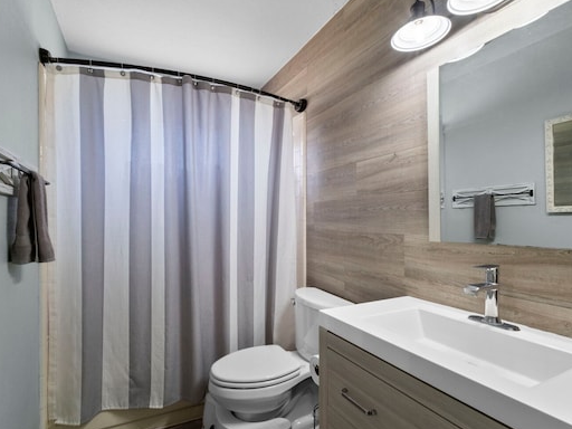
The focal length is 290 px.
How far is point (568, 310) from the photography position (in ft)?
2.78

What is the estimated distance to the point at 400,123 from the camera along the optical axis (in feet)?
4.25

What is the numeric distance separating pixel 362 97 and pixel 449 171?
609 millimetres

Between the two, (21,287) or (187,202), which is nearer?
(21,287)

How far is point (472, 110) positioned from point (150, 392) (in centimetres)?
203

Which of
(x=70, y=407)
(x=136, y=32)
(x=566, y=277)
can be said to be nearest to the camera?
(x=566, y=277)

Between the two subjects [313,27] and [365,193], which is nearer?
[365,193]

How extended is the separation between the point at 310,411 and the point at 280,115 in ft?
5.74

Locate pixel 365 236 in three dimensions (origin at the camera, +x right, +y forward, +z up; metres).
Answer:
(0.39, 1.48, -0.11)

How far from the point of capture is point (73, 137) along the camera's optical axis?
4.67 feet

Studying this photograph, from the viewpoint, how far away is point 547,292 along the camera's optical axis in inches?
34.7

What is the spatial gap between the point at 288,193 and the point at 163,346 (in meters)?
1.18

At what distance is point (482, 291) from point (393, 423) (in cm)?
52

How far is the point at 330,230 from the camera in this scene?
1.75 meters

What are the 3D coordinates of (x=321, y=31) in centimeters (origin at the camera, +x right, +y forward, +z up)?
(21, 179, 110)

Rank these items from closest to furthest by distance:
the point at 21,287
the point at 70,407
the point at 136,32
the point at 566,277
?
1. the point at 566,277
2. the point at 21,287
3. the point at 70,407
4. the point at 136,32

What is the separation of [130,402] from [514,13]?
236 cm

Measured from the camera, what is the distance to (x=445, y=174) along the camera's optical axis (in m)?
1.14

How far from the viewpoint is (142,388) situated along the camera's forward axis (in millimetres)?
1576

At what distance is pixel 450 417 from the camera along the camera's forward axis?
0.62m

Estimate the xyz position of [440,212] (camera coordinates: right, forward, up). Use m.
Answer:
(0.58, 1.15, 0.01)

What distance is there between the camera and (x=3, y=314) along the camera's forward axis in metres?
0.90
